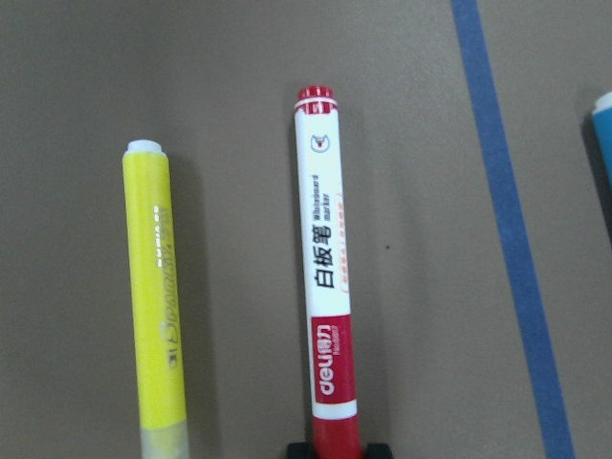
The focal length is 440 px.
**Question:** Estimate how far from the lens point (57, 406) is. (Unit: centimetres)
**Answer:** Looks like 15.8 centimetres.

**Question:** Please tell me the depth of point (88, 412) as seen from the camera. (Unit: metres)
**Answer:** Around 0.158 metres.

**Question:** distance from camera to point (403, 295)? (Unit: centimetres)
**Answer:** 16.1 centimetres.

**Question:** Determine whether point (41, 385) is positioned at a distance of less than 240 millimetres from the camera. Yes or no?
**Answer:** yes

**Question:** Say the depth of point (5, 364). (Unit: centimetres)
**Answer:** 16.0 centimetres or so.

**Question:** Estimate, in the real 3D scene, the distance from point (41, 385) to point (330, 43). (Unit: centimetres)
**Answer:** Straight line: 16.6 centimetres.

